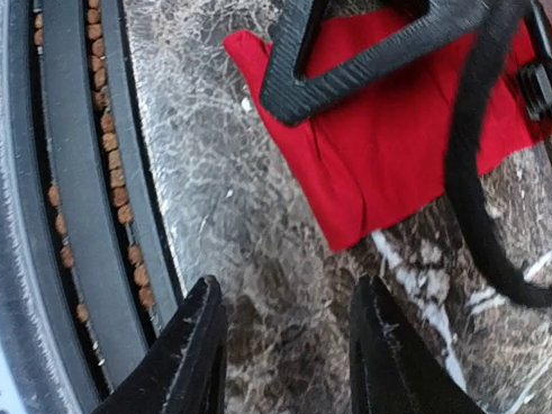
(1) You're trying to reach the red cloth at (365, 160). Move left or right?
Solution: Right.
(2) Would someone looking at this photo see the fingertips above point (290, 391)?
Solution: Yes.
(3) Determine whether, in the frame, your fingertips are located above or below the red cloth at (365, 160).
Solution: Below.
